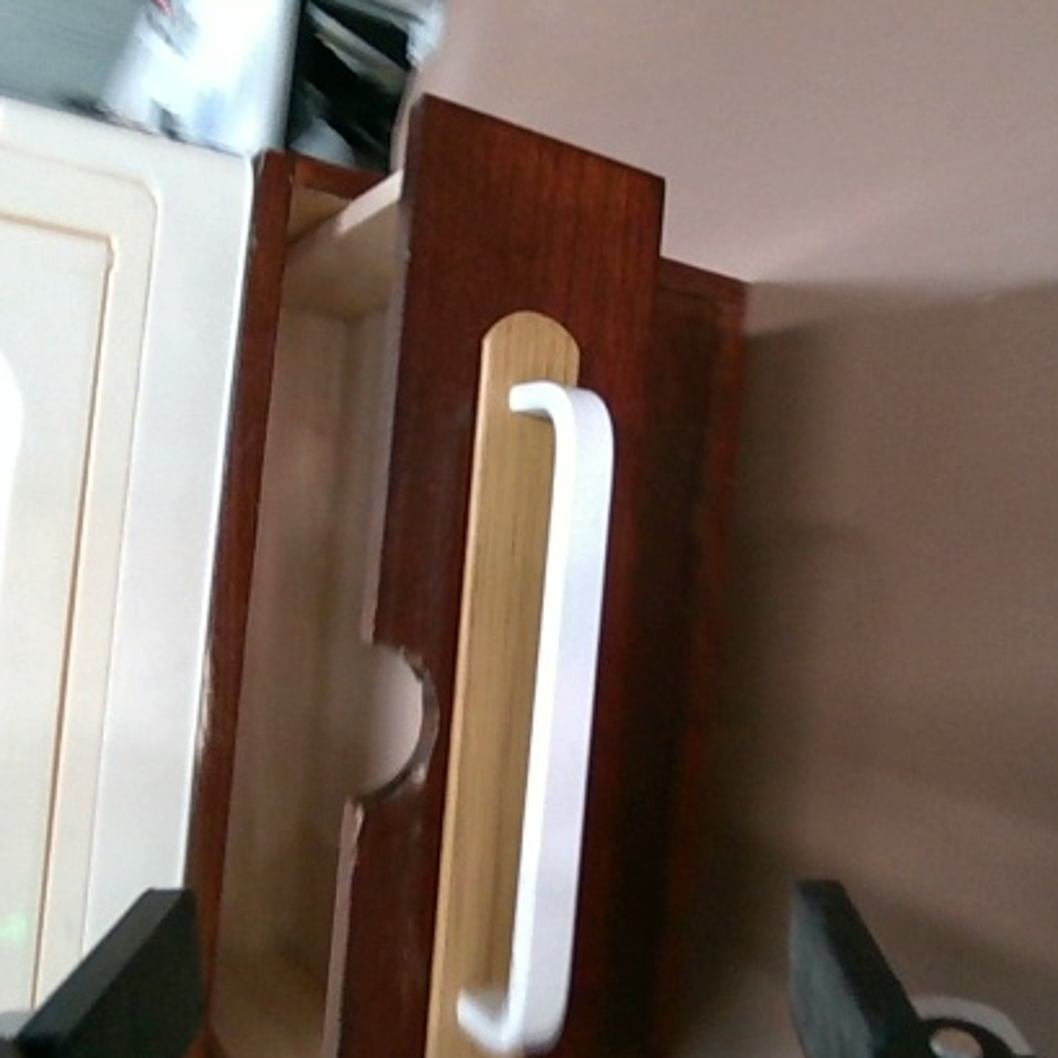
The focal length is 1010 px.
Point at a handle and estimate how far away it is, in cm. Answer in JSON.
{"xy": [557, 725], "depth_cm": 24.2}
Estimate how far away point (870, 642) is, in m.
0.35
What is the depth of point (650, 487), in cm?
41.0
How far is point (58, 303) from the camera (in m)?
0.30
